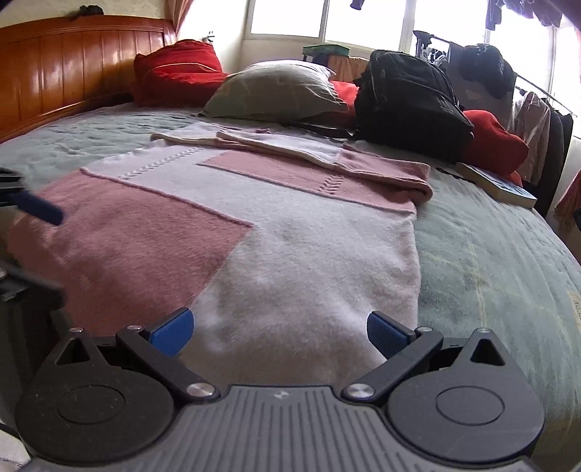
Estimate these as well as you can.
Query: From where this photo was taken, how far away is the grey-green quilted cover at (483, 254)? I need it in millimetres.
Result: Approximately 259 mm.
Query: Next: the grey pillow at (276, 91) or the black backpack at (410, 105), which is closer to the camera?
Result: The black backpack is nearer.
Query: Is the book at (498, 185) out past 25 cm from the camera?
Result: yep
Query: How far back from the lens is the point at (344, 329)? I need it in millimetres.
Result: Around 160 mm.
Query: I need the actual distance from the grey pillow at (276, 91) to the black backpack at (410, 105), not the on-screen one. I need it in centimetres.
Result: Around 39.7 cm.
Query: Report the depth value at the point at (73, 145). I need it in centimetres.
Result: It's about 43.6 cm away.
